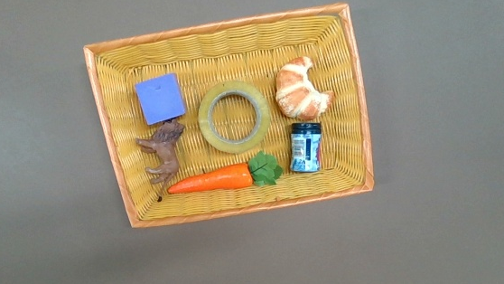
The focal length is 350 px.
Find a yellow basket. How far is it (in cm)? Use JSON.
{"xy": [247, 50], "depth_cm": 56.5}
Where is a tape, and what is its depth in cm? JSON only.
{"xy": [225, 89], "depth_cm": 56.6}
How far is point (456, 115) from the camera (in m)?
0.593
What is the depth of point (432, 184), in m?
0.614
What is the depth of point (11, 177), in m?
0.596
